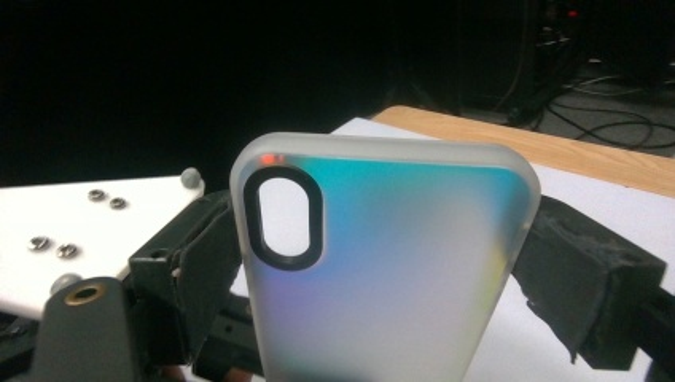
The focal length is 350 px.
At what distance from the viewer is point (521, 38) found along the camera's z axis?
1.276 m

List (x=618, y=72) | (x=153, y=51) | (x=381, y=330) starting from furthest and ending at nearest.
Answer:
1. (x=618, y=72)
2. (x=153, y=51)
3. (x=381, y=330)

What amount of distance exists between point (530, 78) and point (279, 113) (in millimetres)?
1043

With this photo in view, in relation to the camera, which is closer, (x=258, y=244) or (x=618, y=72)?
(x=258, y=244)

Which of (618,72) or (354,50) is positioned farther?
(618,72)

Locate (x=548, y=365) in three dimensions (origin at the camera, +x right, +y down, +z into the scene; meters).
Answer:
(0.146, 0.121, 0.237)

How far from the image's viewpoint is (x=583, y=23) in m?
1.578

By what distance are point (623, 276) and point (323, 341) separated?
0.072 metres

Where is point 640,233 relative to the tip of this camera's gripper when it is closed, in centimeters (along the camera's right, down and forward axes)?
(25.6, 3.1, 18.6)

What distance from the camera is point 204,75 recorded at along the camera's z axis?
95.1 cm

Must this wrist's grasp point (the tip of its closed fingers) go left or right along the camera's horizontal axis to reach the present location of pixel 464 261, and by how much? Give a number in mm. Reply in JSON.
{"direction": "right", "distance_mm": 22}

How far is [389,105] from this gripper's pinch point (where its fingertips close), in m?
1.552

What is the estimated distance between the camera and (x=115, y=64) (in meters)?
0.780

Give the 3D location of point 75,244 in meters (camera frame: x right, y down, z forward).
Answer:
(-0.073, 0.015, 0.096)

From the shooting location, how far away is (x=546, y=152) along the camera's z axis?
44.5cm

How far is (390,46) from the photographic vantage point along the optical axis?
1448mm

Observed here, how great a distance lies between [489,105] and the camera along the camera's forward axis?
59.32 inches

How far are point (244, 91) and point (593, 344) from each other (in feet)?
3.613

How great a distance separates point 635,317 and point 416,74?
1564mm

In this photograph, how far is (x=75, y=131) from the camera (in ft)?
2.495

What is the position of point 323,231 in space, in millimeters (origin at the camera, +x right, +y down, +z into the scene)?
(-3, 10, 81)

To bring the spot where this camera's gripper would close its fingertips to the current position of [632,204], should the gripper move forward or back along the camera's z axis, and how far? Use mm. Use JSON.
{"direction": "forward", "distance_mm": 211}

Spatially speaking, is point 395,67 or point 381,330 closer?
point 381,330

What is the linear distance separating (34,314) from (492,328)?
276 millimetres

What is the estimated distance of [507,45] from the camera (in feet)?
4.298

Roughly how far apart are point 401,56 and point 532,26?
488 mm

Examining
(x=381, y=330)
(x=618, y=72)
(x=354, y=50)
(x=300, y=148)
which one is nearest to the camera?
(x=300, y=148)
